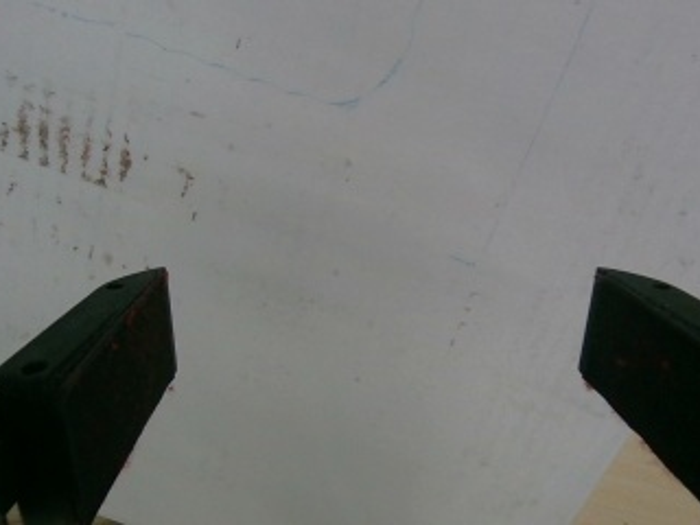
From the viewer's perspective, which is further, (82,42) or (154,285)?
(82,42)

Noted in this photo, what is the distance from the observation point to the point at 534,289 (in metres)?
0.262

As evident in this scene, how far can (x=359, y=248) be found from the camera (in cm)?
26.1

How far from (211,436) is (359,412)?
100 mm

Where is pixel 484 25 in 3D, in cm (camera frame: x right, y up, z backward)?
(6.3, 11.1, -22.4)

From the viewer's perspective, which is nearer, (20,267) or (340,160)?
(340,160)

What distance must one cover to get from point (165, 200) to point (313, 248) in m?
0.087

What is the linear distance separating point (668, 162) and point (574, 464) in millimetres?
183

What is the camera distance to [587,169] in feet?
0.791

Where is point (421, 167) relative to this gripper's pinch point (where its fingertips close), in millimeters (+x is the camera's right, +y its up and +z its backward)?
(32, 55, -133)

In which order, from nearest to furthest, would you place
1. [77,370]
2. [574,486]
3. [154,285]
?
[77,370]
[154,285]
[574,486]

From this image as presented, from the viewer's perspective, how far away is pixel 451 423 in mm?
291

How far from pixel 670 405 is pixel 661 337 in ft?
0.035

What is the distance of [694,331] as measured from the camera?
0.071 metres

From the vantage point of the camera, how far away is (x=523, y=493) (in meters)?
0.303

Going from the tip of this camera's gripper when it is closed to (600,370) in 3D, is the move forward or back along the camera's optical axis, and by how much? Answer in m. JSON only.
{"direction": "back", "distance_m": 0.020}

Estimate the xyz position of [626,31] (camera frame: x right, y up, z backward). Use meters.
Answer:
(0.127, 0.106, -0.221)

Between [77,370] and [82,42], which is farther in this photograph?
[82,42]

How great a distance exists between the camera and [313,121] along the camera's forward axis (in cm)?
24.2

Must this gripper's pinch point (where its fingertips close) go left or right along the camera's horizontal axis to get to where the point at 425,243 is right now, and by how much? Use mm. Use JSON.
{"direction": "right", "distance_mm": 36}

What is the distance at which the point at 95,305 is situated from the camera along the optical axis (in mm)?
76

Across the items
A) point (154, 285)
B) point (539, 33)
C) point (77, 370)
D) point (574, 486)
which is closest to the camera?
point (77, 370)

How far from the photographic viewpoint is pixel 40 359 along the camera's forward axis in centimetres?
6.1

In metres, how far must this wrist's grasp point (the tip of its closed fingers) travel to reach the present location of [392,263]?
0.151

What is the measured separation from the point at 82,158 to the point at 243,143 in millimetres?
92

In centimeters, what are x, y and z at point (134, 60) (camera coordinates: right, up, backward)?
(-11.0, 10.3, -23.8)

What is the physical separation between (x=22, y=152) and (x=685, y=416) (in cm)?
30.8
